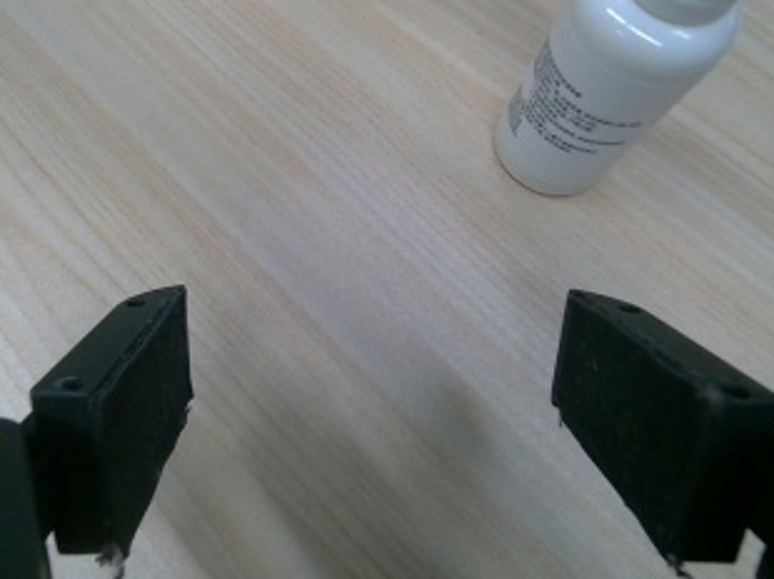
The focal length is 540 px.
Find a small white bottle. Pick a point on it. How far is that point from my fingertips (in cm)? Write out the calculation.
Where the fingertips would meet: at (361, 310), depth ≈ 11.2 cm
Small white bottle: at (640, 36), depth ≈ 9.8 cm
Ahead = object depth - fingertip depth = 9.8 - 11.2 = -1.4 cm
Right of the fingertips ≈ 4.9 cm
Down from the fingertips ≈ -5.1 cm
Straight-line distance = sqrt(ahead^2 + right^2 + down^2) = sqrt((-1.4)^2 + 4.9^2 + (-5.1)^2) = 7.2 cm
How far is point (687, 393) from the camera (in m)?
0.064
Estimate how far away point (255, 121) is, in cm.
14.8
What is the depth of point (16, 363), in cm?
12.3
